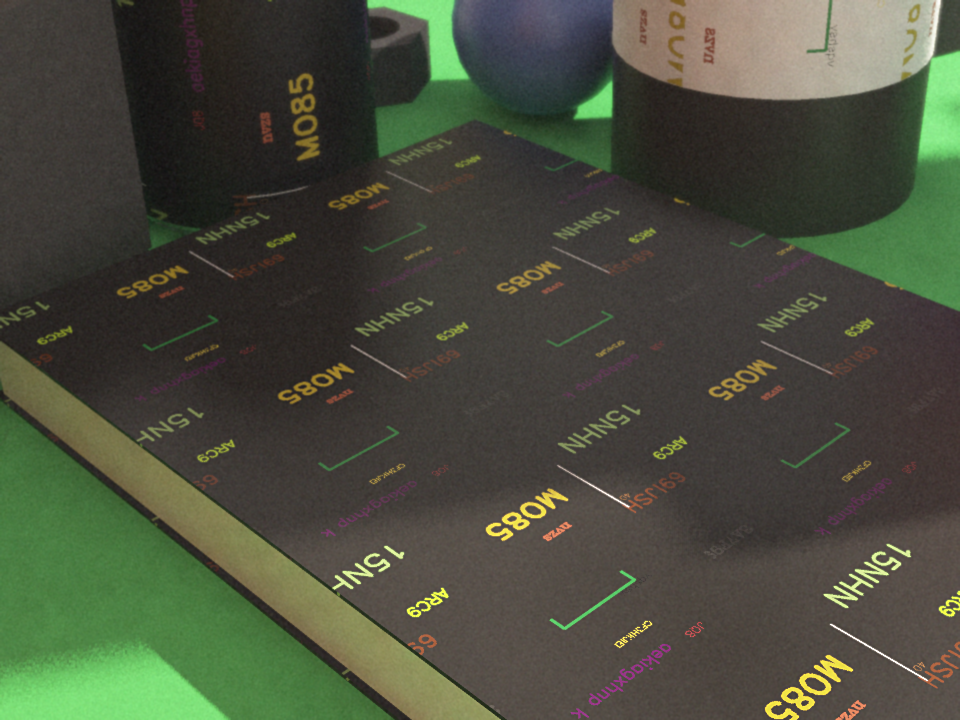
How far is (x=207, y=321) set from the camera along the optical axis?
331 mm

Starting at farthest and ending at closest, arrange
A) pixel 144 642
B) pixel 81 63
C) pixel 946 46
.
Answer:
pixel 946 46
pixel 81 63
pixel 144 642

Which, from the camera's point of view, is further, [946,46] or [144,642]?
[946,46]

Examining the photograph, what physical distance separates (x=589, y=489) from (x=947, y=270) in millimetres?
154

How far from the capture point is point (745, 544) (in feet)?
0.853

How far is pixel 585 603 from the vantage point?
24.8 cm

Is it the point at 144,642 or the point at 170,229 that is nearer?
the point at 144,642

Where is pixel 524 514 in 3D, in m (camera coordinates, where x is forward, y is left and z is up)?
(0.269, -0.008, -0.028)

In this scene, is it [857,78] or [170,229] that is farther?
[170,229]

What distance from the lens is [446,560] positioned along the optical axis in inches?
10.19

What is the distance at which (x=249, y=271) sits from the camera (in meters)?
0.350

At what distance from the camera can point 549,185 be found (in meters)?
0.384

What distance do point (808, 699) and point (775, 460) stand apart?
62 mm

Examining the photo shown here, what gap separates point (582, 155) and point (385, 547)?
215mm

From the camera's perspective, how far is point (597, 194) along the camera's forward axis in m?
0.379

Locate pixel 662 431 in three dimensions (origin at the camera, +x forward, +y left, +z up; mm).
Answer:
(290, -36, -14)

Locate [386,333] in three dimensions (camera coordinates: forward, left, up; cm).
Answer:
(32.4, 2.0, 0.6)

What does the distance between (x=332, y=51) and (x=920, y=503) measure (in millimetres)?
201

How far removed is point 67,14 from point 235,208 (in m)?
0.069

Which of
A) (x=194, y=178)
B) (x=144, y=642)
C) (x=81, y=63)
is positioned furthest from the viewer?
(x=194, y=178)

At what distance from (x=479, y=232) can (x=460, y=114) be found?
0.125 metres

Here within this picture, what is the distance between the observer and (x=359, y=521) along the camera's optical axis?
0.269 m

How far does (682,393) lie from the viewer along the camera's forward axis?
301mm
